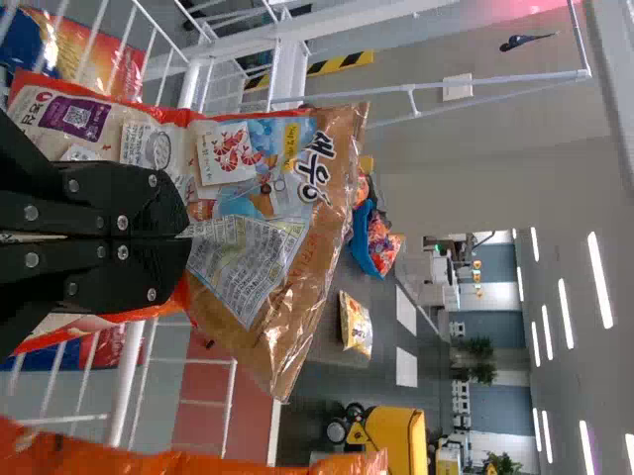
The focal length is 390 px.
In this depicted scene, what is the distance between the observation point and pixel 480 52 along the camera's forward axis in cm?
160.5

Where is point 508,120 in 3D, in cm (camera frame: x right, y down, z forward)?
(70.7, -43.6, 146.5)

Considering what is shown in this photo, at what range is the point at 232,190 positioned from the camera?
173 mm

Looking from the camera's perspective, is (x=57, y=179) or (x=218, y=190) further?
(x=218, y=190)

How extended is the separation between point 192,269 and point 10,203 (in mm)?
76

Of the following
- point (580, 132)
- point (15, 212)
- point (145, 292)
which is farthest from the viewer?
point (580, 132)

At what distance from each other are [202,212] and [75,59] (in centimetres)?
23.2

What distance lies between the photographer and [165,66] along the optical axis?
372 millimetres

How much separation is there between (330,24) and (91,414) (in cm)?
37.3

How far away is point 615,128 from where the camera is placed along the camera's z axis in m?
0.231

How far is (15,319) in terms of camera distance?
10.1 cm

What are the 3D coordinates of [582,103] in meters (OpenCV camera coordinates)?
(0.926, -0.469, 1.369)

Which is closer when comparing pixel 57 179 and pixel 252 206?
pixel 57 179

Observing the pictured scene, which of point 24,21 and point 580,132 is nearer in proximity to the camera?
point 24,21

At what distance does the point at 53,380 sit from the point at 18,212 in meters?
0.216

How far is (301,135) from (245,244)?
0.196 feet

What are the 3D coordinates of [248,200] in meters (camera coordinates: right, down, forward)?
(-0.032, -0.015, 0.171)

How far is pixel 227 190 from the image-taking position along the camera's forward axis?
173 millimetres

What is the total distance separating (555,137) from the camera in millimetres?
1414

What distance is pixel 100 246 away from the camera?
122 millimetres

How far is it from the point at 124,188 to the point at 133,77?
26.5cm

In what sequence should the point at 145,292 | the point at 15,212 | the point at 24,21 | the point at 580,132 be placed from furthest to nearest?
1. the point at 580,132
2. the point at 24,21
3. the point at 145,292
4. the point at 15,212

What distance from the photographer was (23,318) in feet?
0.338
